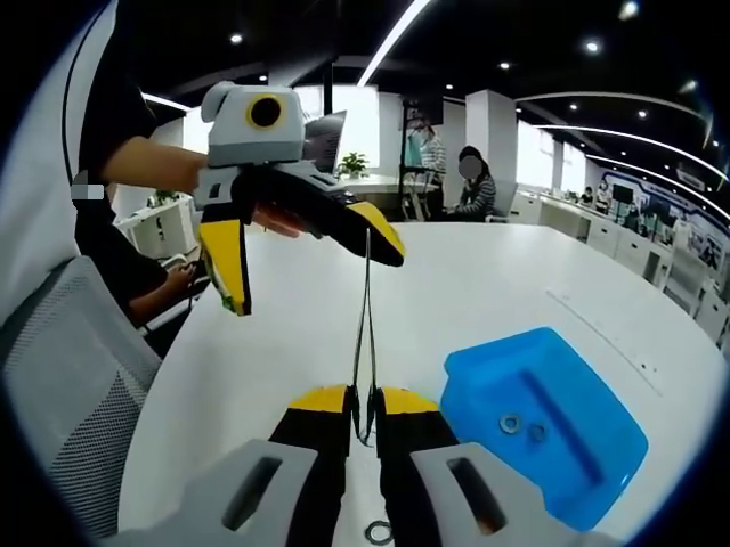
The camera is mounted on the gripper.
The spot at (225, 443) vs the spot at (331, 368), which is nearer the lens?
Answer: The spot at (225, 443).
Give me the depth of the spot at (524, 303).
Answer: 30.8 centimeters.
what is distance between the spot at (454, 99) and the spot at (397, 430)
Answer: 534.2 centimeters.
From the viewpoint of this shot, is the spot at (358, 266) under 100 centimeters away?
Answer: Yes.
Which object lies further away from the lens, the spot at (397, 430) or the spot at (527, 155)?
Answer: The spot at (527, 155).
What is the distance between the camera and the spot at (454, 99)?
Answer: 357.8 centimeters.
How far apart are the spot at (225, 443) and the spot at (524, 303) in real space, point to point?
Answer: 40.1 centimeters.
